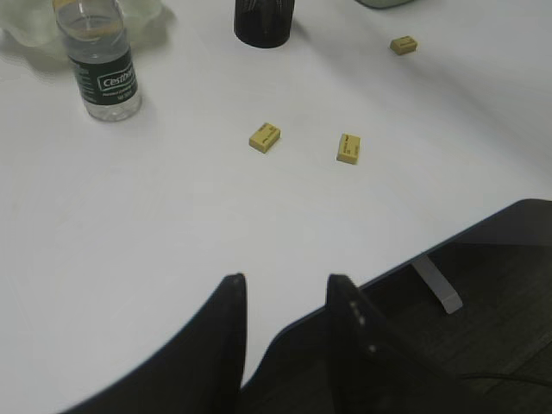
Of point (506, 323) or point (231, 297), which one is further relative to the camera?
point (506, 323)

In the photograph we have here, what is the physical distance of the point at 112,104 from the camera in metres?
0.435

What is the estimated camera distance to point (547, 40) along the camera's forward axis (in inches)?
26.29

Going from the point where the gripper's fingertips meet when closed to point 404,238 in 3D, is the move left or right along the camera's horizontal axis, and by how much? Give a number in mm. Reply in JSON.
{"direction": "right", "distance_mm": 121}

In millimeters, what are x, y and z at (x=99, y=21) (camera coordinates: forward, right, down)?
(380, -157, -150)

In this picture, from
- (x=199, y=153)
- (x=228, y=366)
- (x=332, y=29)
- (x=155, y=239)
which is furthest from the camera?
(x=332, y=29)

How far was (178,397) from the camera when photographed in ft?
0.212

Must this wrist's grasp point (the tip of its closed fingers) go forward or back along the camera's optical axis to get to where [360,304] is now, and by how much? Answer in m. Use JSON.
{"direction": "back", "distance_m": 0.021}

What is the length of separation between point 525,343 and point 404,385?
48.81 inches

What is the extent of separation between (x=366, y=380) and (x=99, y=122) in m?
0.446

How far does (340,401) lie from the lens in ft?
0.324

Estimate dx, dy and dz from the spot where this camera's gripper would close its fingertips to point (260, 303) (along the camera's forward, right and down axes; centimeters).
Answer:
(23.3, -1.6, 5.8)

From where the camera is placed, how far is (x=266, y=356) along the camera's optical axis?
33.4 cm

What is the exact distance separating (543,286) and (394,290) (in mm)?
436

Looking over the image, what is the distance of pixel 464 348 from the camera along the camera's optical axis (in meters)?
1.059

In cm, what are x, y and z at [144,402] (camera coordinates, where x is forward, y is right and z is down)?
(6.3, -1.9, 3.1)

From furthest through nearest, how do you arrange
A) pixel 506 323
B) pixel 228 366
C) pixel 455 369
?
pixel 506 323 → pixel 455 369 → pixel 228 366

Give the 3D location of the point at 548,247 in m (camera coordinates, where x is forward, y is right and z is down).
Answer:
(1.276, 0.813, 0.170)

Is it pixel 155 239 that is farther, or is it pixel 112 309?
pixel 155 239

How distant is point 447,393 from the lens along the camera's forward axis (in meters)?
0.066

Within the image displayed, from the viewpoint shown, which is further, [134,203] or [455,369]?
[455,369]

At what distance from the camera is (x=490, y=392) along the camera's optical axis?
1000 millimetres

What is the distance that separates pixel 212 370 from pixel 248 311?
284 millimetres

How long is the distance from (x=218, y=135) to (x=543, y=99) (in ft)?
1.440

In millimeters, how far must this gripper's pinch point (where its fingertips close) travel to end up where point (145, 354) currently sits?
239

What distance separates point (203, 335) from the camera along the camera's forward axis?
3.33 inches

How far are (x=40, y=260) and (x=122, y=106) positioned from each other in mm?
175
